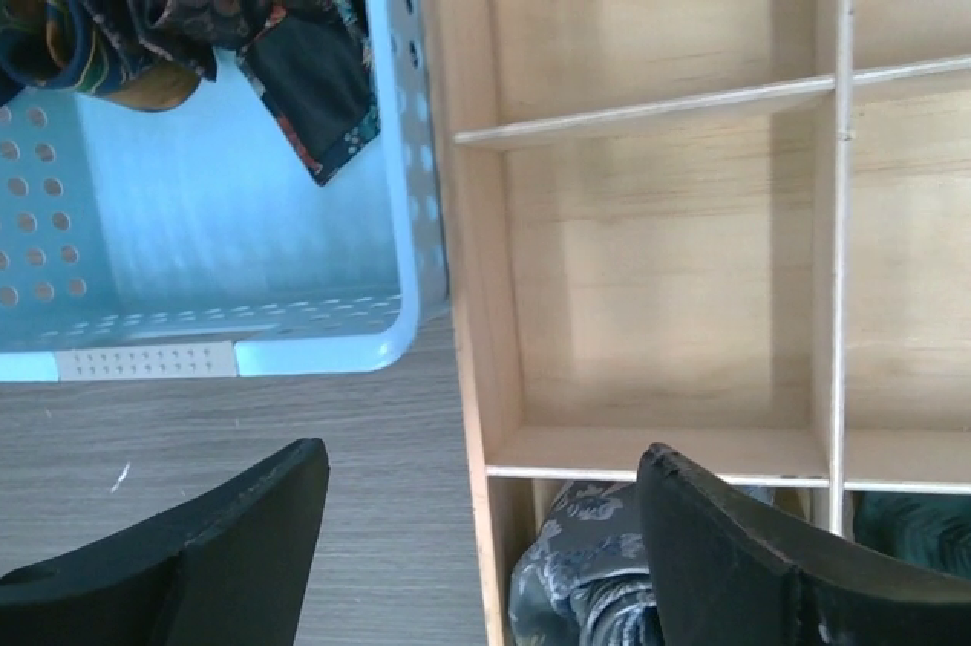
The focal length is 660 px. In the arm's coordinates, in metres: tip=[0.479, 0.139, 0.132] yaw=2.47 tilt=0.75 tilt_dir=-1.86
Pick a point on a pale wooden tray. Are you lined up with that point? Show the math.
Pale wooden tray: pixel (797, 198)
Going straight down, the gripper lands at: (578, 371)
Error right in the picture ≈ 0.072 m
Error up in the picture ≈ 0.062 m
Picture right, in the arm's axes = (cos(yaw), sin(yaw)) = (cos(2.47), sin(2.47)) = (-0.783, 0.622)
Picture up, in the arm's axes = (-sin(yaw), cos(yaw)) = (-0.622, -0.783)
Move = error right × picture right + error up × picture up = 0.072 × (-0.783, 0.622) + 0.062 × (-0.622, -0.783) = (-0.095, -0.004) m
New position = tip + move = (0.479, 0.139) + (-0.095, -0.004) = (0.384, 0.135) m
Distance to move = √((-0.095)² + (-0.004)²) = 0.095 m
Lined up (within 0.02 m)? 0.095 ≥ 0.02, so no
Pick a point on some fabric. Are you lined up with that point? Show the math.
Fabric: pixel (581, 608)
Going straight down, the gripper lands at: (578, 371)
Error right in the picture ≈ 0.013 m
Error up in the picture ≈ -0.070 m
Picture right, in the arm's axes = (cos(yaw), sin(yaw)) = (cos(2.47), sin(2.47)) = (-0.783, 0.622)
Picture up, in the arm's axes = (-sin(yaw), cos(yaw)) = (-0.622, -0.783)
Move = error right × picture right + error up × picture up = 0.013 × (-0.783, 0.622) + (-0.070) × (-0.622, -0.783) = (0.033, 0.063) m
New position = tip + move = (0.479, 0.139) + (0.033, 0.063) = (0.512, 0.202) m
Distance to move = √(0.033² + 0.063²) = 0.071 m
Lined up (within 0.02 m)? 0.071 ≥ 0.02, so no
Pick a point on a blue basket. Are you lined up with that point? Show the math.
Blue basket: pixel (134, 253)
Going straight down, the gripper lands at: (578, 371)
Error right in the picture ≈ -0.211 m
Error up in the picture ≈ 0.045 m
Picture right, in the arm's axes = (cos(yaw), sin(yaw)) = (cos(2.47), sin(2.47)) = (-0.783, 0.622)
Picture up, in the arm's axes = (-sin(yaw), cos(yaw)) = (-0.622, -0.783)
Move = error right × picture right + error up × picture up = -0.211 × (-0.783, 0.622) + 0.045 × (-0.622, -0.783) = (0.137, -0.166) m
New position = tip + move = (0.479, 0.139) + (0.137, -0.166) = (0.616, -0.027) m
Distance to move = √(0.137² + (-0.166)²) = 0.215 m
Lined up (within 0.02 m)? 0.215 ≥ 0.02, so no
